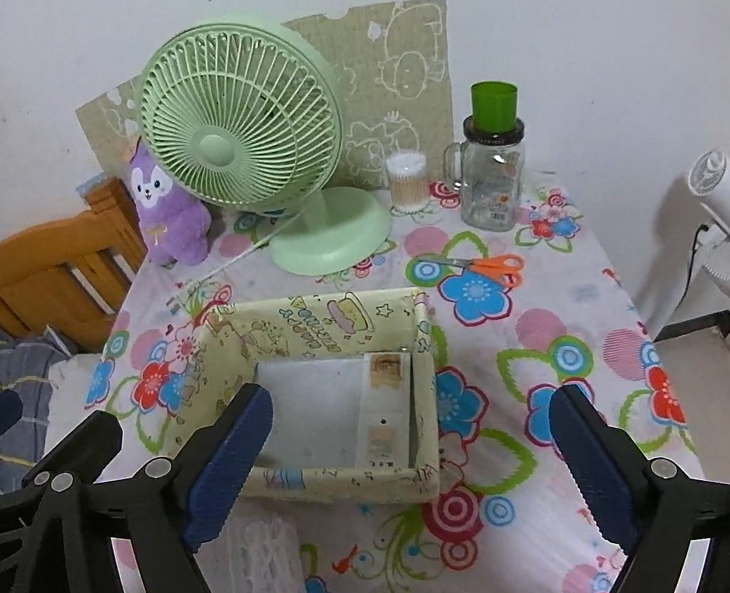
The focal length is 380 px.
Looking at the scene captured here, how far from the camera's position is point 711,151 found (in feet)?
1.266

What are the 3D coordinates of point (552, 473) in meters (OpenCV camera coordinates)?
(0.154, 0.153, 0.268)

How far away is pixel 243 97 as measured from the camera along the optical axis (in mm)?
263

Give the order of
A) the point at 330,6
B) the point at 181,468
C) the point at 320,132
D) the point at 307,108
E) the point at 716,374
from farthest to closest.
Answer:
the point at 716,374 > the point at 330,6 > the point at 320,132 > the point at 307,108 > the point at 181,468

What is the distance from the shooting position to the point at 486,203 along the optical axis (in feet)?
1.424

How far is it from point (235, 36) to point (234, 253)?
13.95 inches

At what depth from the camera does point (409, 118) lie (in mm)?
502

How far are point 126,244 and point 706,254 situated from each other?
106.0 cm

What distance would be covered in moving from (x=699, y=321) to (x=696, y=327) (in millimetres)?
31

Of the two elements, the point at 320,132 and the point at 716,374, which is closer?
the point at 320,132

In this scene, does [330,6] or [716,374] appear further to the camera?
[716,374]

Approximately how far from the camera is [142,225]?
0.510 meters

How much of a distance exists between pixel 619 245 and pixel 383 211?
0.540 metres

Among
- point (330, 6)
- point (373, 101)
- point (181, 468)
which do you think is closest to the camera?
point (181, 468)

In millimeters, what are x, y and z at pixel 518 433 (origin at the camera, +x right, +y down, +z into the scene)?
(133, 123, 300)

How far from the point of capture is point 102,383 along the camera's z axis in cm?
43.4

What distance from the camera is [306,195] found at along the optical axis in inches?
15.13

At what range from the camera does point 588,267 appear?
399 millimetres

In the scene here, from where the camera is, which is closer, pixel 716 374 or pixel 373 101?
pixel 373 101

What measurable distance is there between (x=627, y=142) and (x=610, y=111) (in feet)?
0.251

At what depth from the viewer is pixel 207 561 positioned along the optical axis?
0.887ft

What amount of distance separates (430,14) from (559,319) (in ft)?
1.343

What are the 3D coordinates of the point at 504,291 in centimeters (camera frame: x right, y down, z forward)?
(15.6, -0.5, 40.5)
